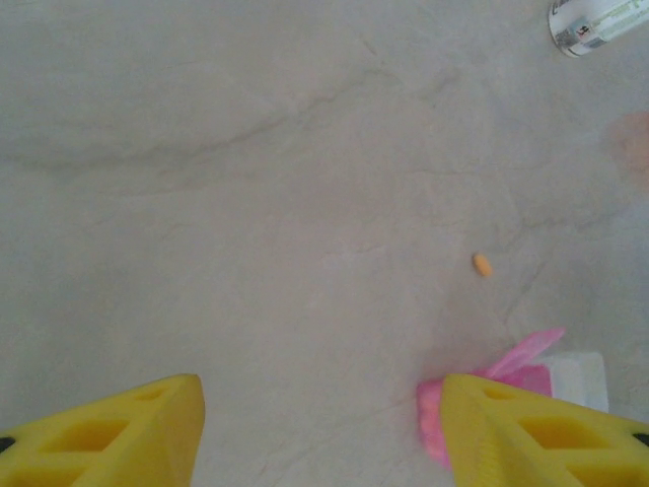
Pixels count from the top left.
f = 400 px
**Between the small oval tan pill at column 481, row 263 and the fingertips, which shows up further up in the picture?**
The small oval tan pill at column 481, row 263.

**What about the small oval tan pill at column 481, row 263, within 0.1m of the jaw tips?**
No.

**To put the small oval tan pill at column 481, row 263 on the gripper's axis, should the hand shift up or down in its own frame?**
Down.

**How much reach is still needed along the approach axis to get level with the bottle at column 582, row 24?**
28cm.

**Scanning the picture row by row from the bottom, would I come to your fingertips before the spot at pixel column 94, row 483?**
No.

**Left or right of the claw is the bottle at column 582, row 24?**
Right.

